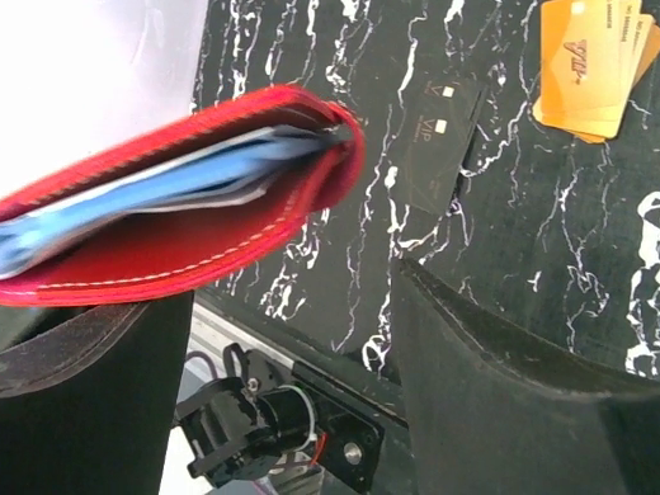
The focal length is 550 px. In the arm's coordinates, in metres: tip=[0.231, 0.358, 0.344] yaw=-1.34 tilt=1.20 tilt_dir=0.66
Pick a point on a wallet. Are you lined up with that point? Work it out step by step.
Wallet: at (182, 203)
Going straight down, the gripper lands at: (289, 266)
Gap right in the picture ≈ 0.018 m, ignoring height (the point only appears left of the landing spot because of the viewpoint)
Gap up in the picture ≈ 0.011 m
Picture right, in the arm's axes = (cos(yaw), sin(yaw)) = (cos(-1.34), sin(-1.34)) = (0.229, -0.973)
Picture up, in the arm's axes = (-sin(yaw), cos(yaw)) = (0.973, 0.229)
Move = gap right × picture right + gap up × picture up = 0.018 × (0.229, -0.973) + 0.011 × (0.973, 0.229) = (0.015, -0.015) m
Goal = tip + move = (0.231, 0.358) + (0.015, -0.015) = (0.246, 0.343) m
Length of the move = √(0.015² + (-0.015)²) = 0.021 m
Lined up (within 0.02 m)? 0.021 ≥ 0.02, so no
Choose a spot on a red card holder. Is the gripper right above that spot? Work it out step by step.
Red card holder: at (155, 254)
Going straight down, the gripper lands at: (289, 266)
Gap right in the picture ≈ 0.011 m, ignoring height (the point only appears left of the landing spot because of the viewpoint)
Gap up in the picture ≈ 0.002 m
Picture right, in the arm's axes = (cos(yaw), sin(yaw)) = (cos(-1.34), sin(-1.34)) = (0.229, -0.973)
Picture up, in the arm's axes = (-sin(yaw), cos(yaw)) = (0.973, 0.229)
Move = gap right × picture right + gap up × picture up = 0.011 × (0.229, -0.973) + 0.002 × (0.973, 0.229) = (0.004, -0.010) m
Goal = tip + move = (0.231, 0.358) + (0.004, -0.010) = (0.235, 0.348) m
Length of the move = √(0.004² + (-0.010)²) = 0.011 m
Lined up (within 0.02 m)? 0.011 < 0.02, so yes
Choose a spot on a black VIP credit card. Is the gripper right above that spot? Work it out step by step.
Black VIP credit card: at (435, 133)
Going straight down, the gripper lands at: (289, 266)
Gap right in the picture ≈ -0.145 m, ignoring height (the point only appears right of the landing spot because of the viewpoint)
Gap up in the picture ≈ 0.118 m
Picture right, in the arm's axes = (cos(yaw), sin(yaw)) = (cos(-1.34), sin(-1.34)) = (0.229, -0.973)
Picture up, in the arm's axes = (-sin(yaw), cos(yaw)) = (0.973, 0.229)
Move = gap right × picture right + gap up × picture up = -0.145 × (0.229, -0.973) + 0.118 × (0.973, 0.229) = (0.082, 0.168) m
Goal = tip + move = (0.231, 0.358) + (0.082, 0.168) = (0.313, 0.526) m
Length of the move = √(0.082² + 0.168²) = 0.187 m
Lined up (within 0.02 m)? 0.187 ≥ 0.02, so no
